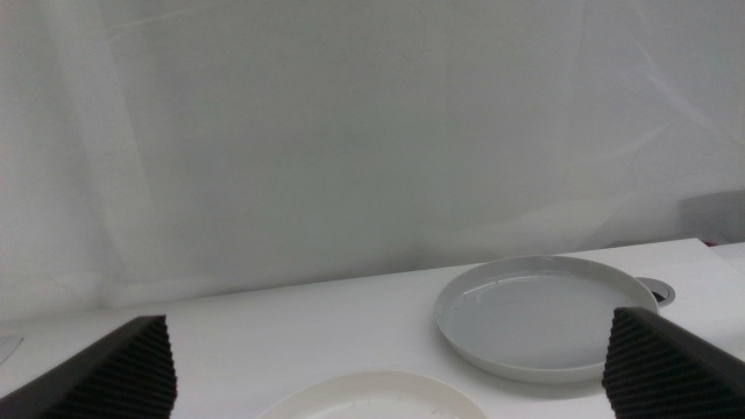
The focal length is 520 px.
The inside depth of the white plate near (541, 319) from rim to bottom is 1.5 centimeters.
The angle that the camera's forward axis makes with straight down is 72 degrees.
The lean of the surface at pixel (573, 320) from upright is 89 degrees.
